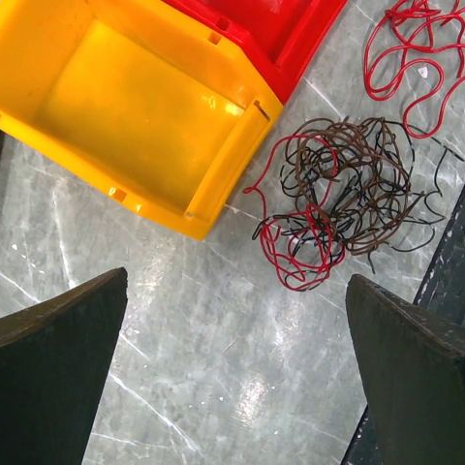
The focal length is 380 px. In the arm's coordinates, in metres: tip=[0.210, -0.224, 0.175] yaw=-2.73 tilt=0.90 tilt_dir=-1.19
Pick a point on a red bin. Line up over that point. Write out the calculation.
Red bin: at (278, 33)
Spot straight below the gripper: (235, 259)
Offset right in the picture ≈ 0.032 m
Offset up in the picture ≈ 0.187 m
Picture right, in the arm's axes = (cos(yaw), sin(yaw)) = (cos(-2.73), sin(-2.73)) = (-0.916, -0.400)
Picture up, in the arm's axes = (-sin(yaw), cos(yaw)) = (0.400, -0.916)
Move = offset right × picture right + offset up × picture up = 0.032 × (-0.916, -0.400) + 0.187 × (0.400, -0.916) = (0.045, -0.184) m
Target = tip + move = (0.210, -0.224) + (0.045, -0.184) = (0.255, -0.408) m
Distance to move = √(0.045² + (-0.184)²) = 0.189 m
Lined up to begin with (within 0.02 m)? 0.189 ≥ 0.02, so no
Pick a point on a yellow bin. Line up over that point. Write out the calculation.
Yellow bin: at (137, 97)
Spot straight below the gripper: (235, 259)
Offset right in the picture ≈ -0.082 m
Offset up in the picture ≈ 0.131 m
Picture right, in the arm's axes = (cos(yaw), sin(yaw)) = (cos(-2.73), sin(-2.73)) = (-0.916, -0.400)
Picture up, in the arm's axes = (-sin(yaw), cos(yaw)) = (0.400, -0.916)
Move = offset right × picture right + offset up × picture up = -0.082 × (-0.916, -0.400) + 0.131 × (0.400, -0.916) = (0.128, -0.087) m
Target = tip + move = (0.210, -0.224) + (0.128, -0.087) = (0.338, -0.311) m
Distance to move = √(0.128² + (-0.087)²) = 0.155 m
Lined up to begin with (within 0.02 m)? 0.155 ≥ 0.02, so no
